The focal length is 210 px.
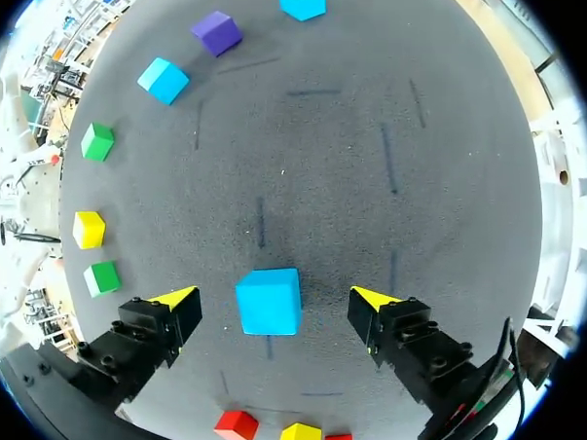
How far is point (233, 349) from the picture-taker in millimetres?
132

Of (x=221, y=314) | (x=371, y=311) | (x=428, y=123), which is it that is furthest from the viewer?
(x=221, y=314)

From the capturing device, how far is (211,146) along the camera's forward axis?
0.129 meters

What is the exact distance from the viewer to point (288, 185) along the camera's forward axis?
122 mm

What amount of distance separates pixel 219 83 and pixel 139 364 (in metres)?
0.177

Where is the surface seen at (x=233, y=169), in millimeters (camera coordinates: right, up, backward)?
(-39, 33, -127)

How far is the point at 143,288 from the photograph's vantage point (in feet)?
0.470

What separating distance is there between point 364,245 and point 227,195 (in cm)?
9.1

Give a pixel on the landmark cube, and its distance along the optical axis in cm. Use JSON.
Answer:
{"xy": [268, 304], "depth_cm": 9.5}

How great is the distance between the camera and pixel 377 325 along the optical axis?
0.073 metres

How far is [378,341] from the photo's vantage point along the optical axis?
7.0 cm

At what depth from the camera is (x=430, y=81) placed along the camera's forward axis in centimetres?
10.3

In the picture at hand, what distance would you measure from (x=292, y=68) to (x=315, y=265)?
0.448ft

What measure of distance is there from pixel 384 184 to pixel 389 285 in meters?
0.062

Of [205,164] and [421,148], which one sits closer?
[421,148]

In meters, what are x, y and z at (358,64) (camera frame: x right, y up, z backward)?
(0.049, 0.111, -0.112)

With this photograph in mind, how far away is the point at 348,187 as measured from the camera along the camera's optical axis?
0.117 m

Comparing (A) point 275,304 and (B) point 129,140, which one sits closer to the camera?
(A) point 275,304
